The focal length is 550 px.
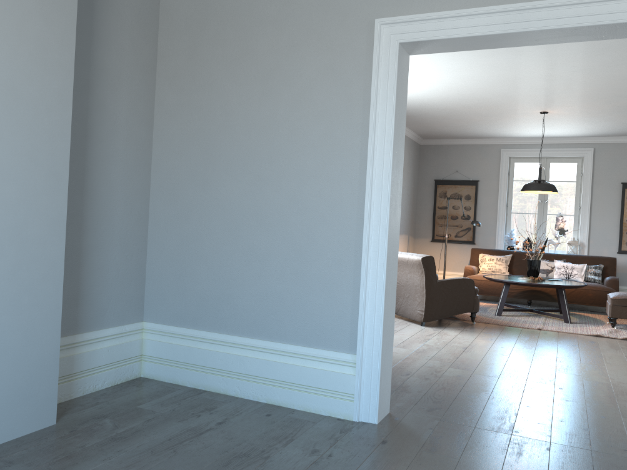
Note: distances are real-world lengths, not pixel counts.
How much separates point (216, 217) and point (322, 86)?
3.41 ft

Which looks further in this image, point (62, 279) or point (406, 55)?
point (406, 55)

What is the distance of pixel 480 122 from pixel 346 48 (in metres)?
5.76

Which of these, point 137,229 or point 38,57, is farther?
point 137,229

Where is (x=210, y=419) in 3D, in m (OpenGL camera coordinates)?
(-0.55, -0.98, -2.94)

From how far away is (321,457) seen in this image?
2.54 meters

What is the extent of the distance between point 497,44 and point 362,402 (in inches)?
80.7

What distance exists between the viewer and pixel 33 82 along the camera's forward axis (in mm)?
2534

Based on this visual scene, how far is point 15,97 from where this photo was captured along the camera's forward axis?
96.7 inches

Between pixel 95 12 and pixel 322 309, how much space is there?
7.07ft

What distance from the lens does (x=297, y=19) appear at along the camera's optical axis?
3.25 m

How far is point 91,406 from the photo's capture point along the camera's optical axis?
3042 mm

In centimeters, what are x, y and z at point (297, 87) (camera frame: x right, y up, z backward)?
(-10, 86, -325)

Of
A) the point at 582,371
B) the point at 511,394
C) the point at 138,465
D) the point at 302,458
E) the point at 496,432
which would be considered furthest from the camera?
the point at 582,371

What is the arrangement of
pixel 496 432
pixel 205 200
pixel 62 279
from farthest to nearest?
1. pixel 205 200
2. pixel 496 432
3. pixel 62 279

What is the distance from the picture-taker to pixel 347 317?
122 inches

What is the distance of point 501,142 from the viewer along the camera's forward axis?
31.6 feet

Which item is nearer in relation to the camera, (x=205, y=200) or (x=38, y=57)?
(x=38, y=57)

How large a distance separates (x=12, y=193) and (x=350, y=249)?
1697 millimetres

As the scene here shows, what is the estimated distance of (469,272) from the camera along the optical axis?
8.73 meters

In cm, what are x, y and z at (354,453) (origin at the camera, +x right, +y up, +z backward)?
(19, -103, -261)

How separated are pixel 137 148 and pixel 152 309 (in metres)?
1.06

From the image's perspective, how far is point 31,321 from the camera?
2.60m
